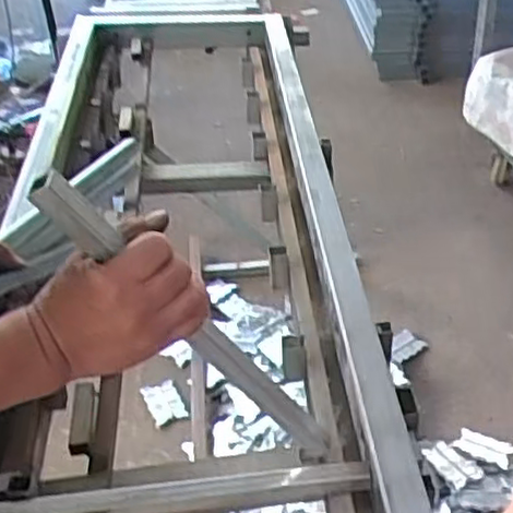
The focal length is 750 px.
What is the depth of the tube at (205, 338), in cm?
60.0
